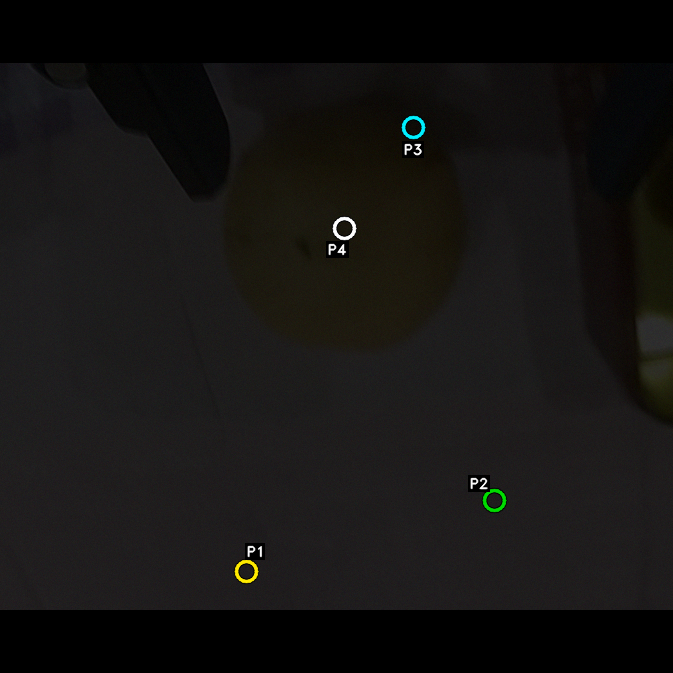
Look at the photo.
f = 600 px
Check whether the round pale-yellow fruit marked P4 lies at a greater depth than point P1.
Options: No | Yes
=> No
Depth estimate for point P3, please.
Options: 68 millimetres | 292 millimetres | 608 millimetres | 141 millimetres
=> 141 millimetres
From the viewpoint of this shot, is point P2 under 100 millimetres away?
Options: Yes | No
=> No
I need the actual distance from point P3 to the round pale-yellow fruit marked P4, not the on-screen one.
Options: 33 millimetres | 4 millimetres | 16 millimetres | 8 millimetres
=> 33 millimetres
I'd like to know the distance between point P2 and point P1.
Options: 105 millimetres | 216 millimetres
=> 105 millimetres
